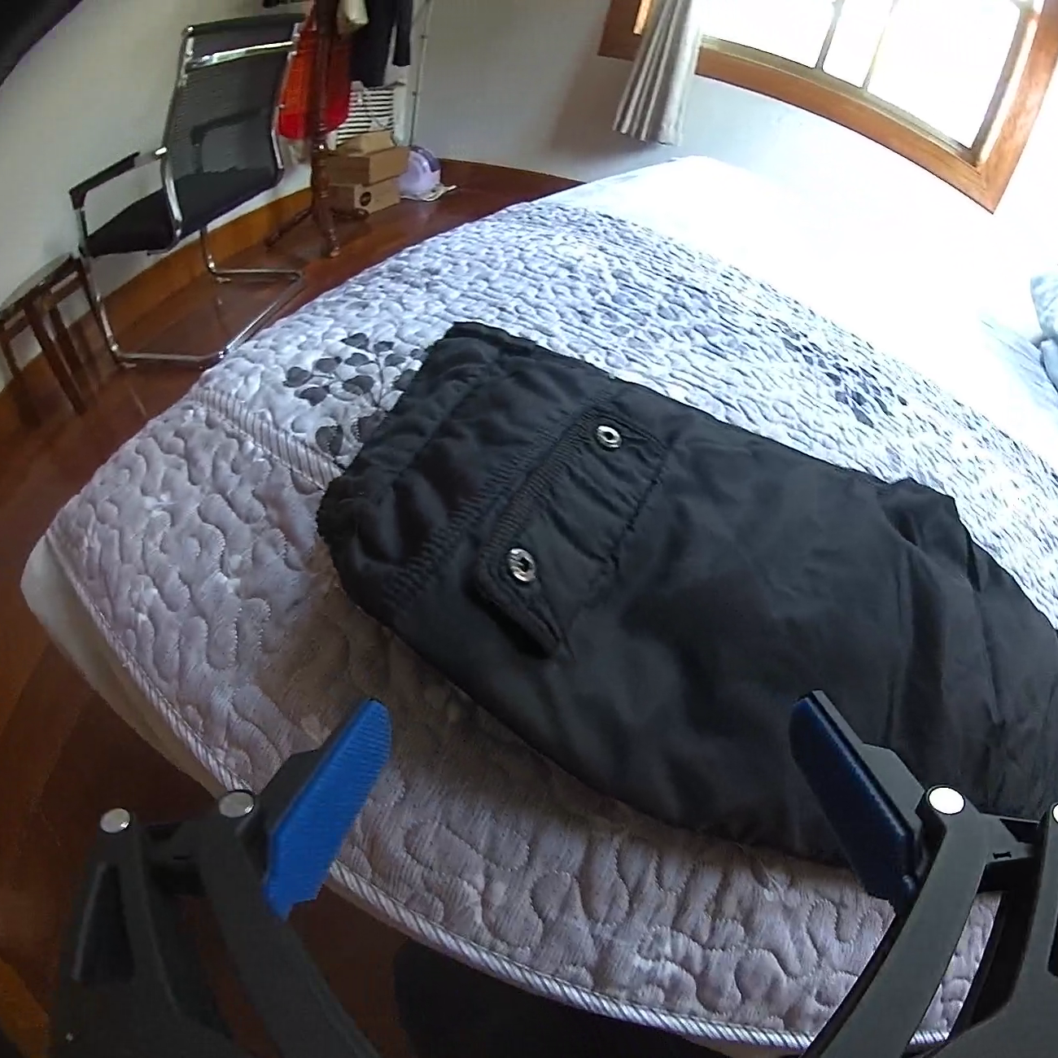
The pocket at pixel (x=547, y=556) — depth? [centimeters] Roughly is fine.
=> 18 cm
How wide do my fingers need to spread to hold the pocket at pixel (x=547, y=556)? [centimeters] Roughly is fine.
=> 5 cm
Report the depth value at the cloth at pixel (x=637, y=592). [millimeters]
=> 196 mm
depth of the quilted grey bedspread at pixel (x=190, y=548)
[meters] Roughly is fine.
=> 0.21 m
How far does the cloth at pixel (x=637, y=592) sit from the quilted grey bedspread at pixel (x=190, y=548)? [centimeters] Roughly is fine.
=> 24 cm
